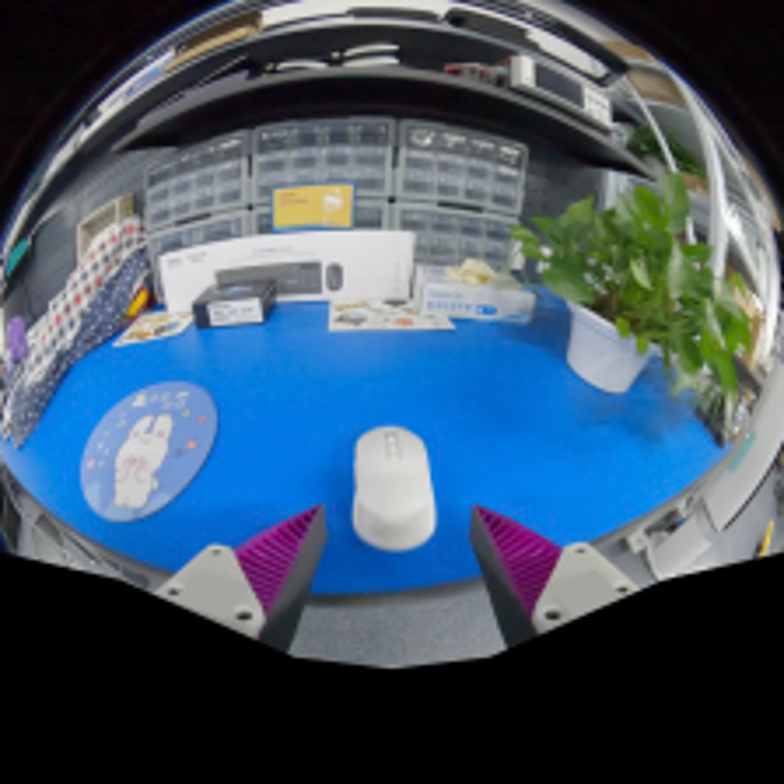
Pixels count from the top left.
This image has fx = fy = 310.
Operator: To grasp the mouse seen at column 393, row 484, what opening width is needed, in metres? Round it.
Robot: 0.06 m.
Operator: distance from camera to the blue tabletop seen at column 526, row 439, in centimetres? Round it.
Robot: 30 cm.
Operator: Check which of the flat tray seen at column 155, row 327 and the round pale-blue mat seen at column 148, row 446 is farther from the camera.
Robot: The flat tray.
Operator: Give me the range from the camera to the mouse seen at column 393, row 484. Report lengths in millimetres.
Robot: 218 mm.
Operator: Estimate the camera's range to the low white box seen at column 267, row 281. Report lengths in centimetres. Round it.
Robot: 51 cm.
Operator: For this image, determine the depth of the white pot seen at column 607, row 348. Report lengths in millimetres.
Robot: 343 mm.
